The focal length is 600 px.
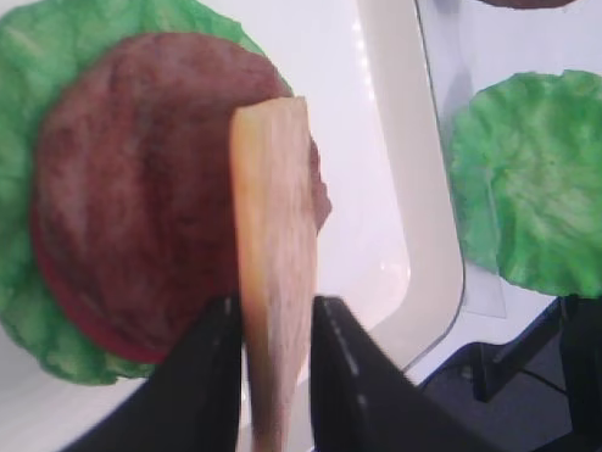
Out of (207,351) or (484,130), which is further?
(484,130)

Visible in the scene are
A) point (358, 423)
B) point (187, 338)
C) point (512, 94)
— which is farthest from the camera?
point (512, 94)

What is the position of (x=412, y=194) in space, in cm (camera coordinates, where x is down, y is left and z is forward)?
(-1.5, -5.2, 28.3)

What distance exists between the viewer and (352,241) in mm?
271

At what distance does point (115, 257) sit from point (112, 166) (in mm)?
22

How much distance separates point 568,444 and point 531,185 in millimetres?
258

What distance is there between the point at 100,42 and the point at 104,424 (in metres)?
0.114

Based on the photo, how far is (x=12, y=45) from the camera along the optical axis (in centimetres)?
14.5

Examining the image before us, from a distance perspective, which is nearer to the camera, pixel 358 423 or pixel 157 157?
pixel 358 423

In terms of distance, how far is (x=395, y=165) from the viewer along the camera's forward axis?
281mm

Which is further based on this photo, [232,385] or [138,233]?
[138,233]

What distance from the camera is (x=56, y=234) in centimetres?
14.0

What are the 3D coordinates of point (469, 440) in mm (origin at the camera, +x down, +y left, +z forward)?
(25, -19, 73)

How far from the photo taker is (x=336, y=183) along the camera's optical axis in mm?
260

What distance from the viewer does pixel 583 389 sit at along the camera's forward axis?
454 millimetres

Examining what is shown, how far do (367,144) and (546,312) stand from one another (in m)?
0.211

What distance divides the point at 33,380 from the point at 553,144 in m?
0.241

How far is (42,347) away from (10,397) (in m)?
0.033

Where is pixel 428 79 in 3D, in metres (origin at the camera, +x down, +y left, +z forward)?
(-0.063, -0.055, 0.257)

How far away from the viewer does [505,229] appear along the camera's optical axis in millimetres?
317

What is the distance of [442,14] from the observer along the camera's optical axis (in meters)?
0.304

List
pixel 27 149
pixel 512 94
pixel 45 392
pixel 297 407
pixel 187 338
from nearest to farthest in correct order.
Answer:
1. pixel 187 338
2. pixel 27 149
3. pixel 45 392
4. pixel 297 407
5. pixel 512 94

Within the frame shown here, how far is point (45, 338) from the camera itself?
0.155 metres
